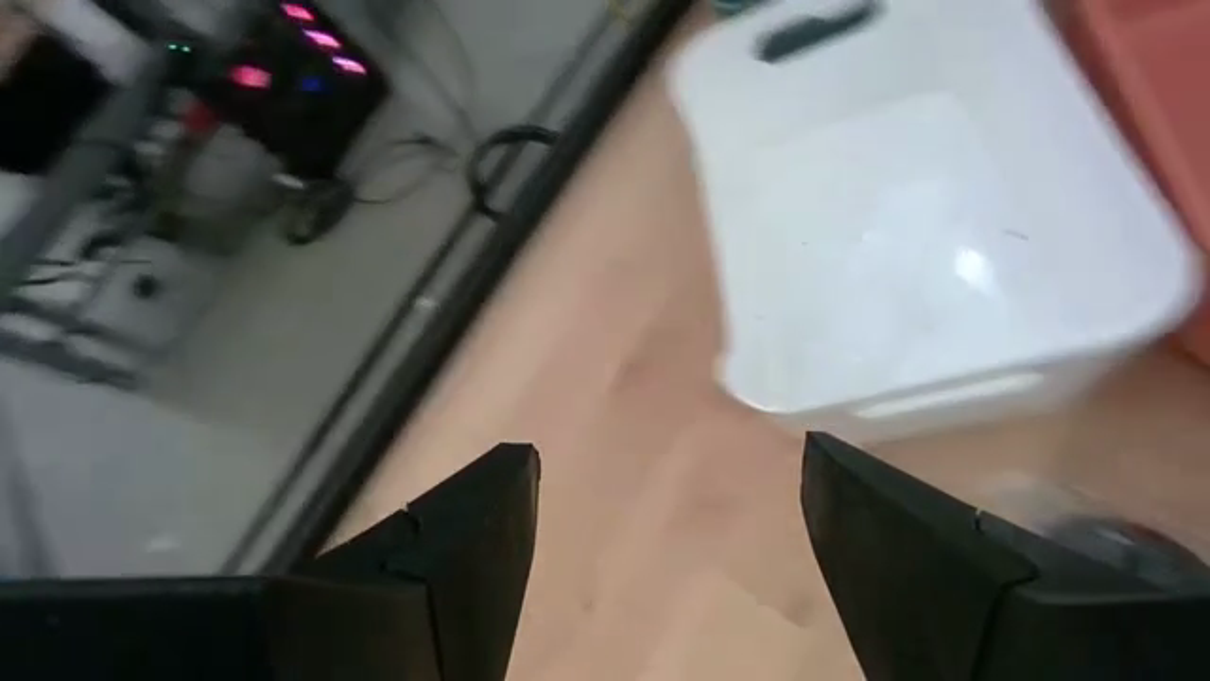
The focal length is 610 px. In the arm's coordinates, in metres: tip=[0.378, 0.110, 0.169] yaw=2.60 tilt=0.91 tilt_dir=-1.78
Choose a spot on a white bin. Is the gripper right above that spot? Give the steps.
White bin: at (946, 246)
Spot straight below the gripper: (802, 578)
Gap right in the image: about 0.085 m
Gap up in the image: about 0.135 m
Image right, in the arm's axes = (cos(yaw), sin(yaw)) = (cos(2.60), sin(2.60)) = (-0.857, 0.516)
Image up, in the arm's axes = (-sin(yaw), cos(yaw)) = (-0.516, -0.857)
Move = gap right * image right + gap up * image up = 0.085 * (-0.857, 0.516) + 0.135 * (-0.516, -0.857) = (-0.143, -0.072) m
New position = tip + move = (0.378, 0.110) + (-0.143, -0.072) = (0.235, 0.038) m
Length of the move = sqrt((-0.143)^2 + (-0.072)^2) = 0.160 m
Lined up (within 0.02 m)? 0.160 >= 0.02, so no
